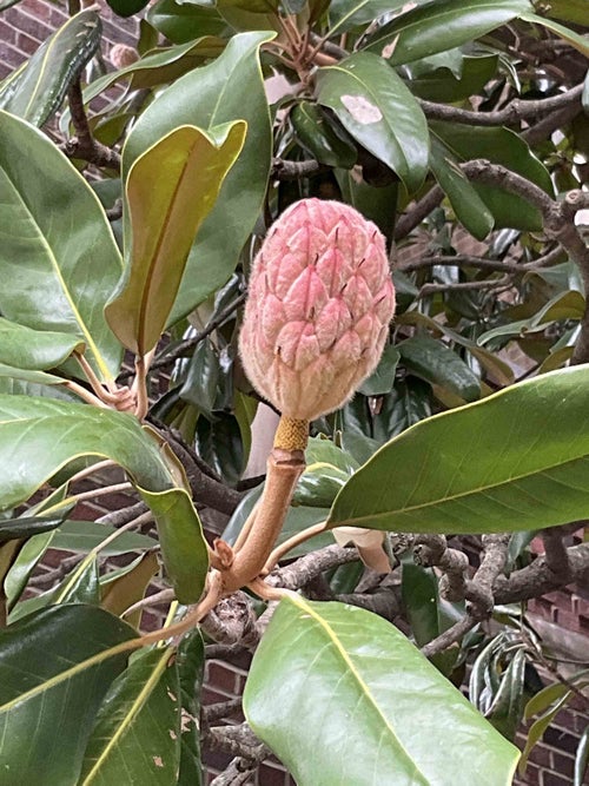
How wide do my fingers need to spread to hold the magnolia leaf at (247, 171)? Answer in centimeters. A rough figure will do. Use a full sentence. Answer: The breadth of the magnolia leaf at (247, 171) is about 7 centimeters.
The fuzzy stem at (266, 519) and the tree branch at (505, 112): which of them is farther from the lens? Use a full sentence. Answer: Comparing how far the fuzzy stem at (266, 519) and the tree branch at (505, 112) are from the camera, the farther is the tree branch.
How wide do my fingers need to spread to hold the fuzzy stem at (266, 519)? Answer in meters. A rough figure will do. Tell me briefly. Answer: The fuzzy stem at (266, 519) measures 0.01 meters across.
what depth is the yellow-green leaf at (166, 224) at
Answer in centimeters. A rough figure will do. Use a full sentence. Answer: In this image, the depth of the yellow-green leaf at (166, 224) is roughly 54 centimeters.
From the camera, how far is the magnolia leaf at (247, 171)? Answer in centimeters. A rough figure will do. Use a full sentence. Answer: From the viewpoint of this photo, the magnolia leaf at (247, 171) is 61 centimeters away.
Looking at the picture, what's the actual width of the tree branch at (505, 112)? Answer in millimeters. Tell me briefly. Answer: The tree branch at (505, 112) is roughly 13 millimeters across.
